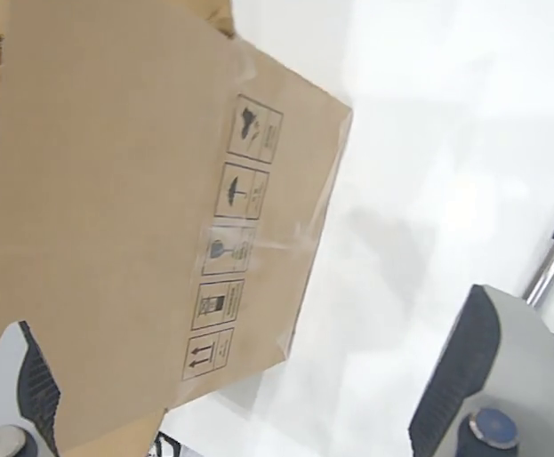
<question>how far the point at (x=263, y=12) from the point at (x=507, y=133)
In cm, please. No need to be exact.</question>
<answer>25 cm</answer>
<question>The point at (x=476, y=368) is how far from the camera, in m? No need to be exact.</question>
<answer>0.09 m</answer>
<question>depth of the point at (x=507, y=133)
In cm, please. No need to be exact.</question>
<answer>32 cm</answer>
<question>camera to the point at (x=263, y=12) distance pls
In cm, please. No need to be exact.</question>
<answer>43 cm</answer>
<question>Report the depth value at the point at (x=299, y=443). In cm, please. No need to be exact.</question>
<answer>40 cm</answer>
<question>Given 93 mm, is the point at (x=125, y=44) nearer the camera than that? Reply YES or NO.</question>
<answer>NO</answer>
